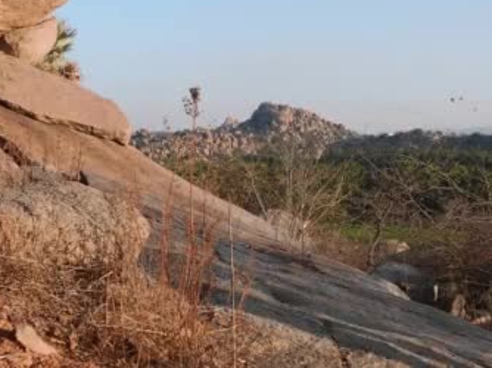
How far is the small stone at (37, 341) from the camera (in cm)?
301.0
